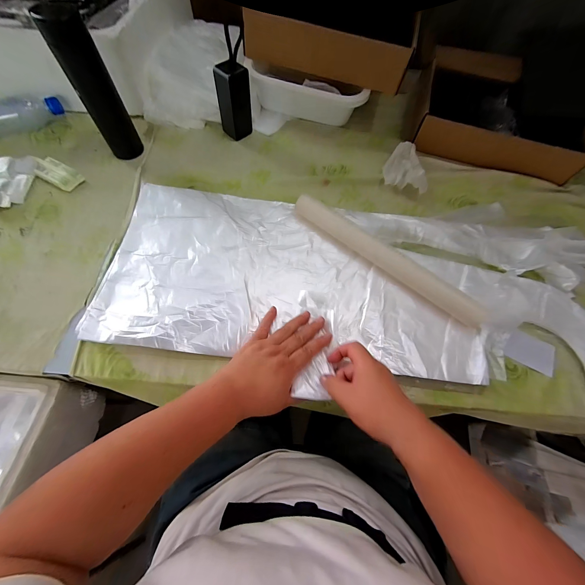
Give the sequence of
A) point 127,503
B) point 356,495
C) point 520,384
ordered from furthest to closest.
point 520,384 > point 356,495 > point 127,503

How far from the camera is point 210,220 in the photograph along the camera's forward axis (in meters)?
0.481

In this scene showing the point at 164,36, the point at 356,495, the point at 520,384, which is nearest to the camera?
the point at 356,495

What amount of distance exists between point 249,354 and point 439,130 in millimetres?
687

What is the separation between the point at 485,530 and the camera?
23.9cm

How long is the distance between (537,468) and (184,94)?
127.1 centimetres

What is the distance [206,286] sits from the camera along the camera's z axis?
0.428 metres

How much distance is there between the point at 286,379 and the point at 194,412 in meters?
0.119

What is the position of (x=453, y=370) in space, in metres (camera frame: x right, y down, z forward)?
(0.239, 0.116, 0.386)

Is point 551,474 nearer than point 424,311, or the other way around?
point 424,311

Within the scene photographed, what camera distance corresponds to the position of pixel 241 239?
18.46 inches

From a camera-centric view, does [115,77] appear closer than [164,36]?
Yes

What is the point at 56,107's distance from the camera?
1.911 feet

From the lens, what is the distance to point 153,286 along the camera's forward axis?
0.421 meters

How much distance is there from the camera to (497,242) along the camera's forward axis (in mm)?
499

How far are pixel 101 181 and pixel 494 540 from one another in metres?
0.784

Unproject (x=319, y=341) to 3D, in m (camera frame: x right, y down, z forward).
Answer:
(0.040, 0.072, 0.382)

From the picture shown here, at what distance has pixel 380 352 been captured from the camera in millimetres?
391

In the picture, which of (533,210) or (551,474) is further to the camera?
(551,474)

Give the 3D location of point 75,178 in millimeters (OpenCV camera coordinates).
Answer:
(-431, -226, 513)

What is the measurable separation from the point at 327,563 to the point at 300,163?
0.638 meters

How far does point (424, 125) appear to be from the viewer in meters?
0.621

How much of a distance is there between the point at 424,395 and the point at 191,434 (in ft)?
1.063
